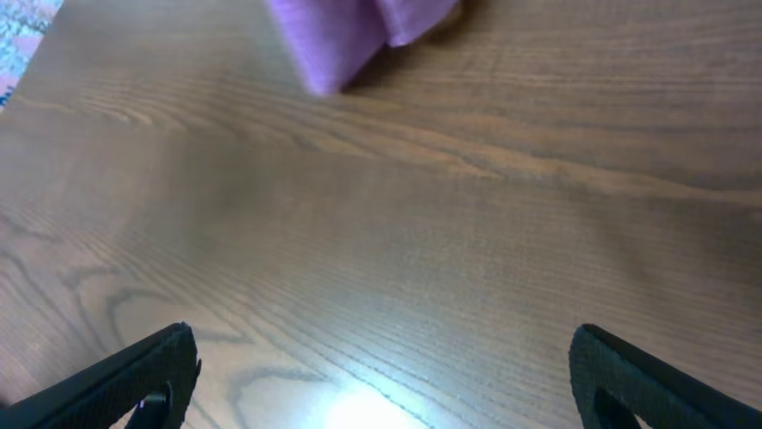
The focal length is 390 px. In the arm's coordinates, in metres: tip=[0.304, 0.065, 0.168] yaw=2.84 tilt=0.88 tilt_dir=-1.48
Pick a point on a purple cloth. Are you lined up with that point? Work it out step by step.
Purple cloth: pixel (337, 30)
Going straight down, the gripper lands at: (494, 357)
Gap right in the picture ~ -0.092 m
Gap up in the picture ~ 0.252 m
Picture right, in the arm's axes = (cos(yaw), sin(yaw)) = (cos(2.84), sin(2.84)) = (-0.955, 0.297)
Picture up, in the arm's axes = (-sin(yaw), cos(yaw)) = (-0.297, -0.955)
Move = gap right * picture right + gap up * picture up = -0.092 * (-0.955, 0.297) + 0.252 * (-0.297, -0.955) = (0.013, -0.268) m
Goal = tip + move = (0.304, 0.065) + (0.013, -0.268) = (0.317, -0.203) m
Distance to move = sqrt(0.013**2 + (-0.268)**2) = 0.268 m
Lined up (within 0.02 m)? 0.268 >= 0.02, so no
